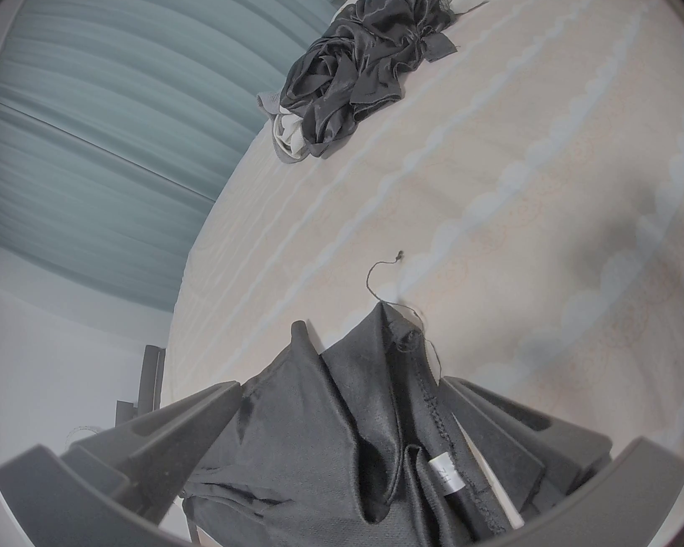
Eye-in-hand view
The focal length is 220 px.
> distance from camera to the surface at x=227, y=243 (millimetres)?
500 mm
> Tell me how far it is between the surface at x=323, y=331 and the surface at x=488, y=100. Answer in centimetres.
23.6 cm
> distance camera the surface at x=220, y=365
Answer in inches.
12.1 in
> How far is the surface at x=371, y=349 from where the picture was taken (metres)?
0.128 m
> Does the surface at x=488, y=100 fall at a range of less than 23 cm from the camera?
yes
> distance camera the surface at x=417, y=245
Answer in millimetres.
140 mm
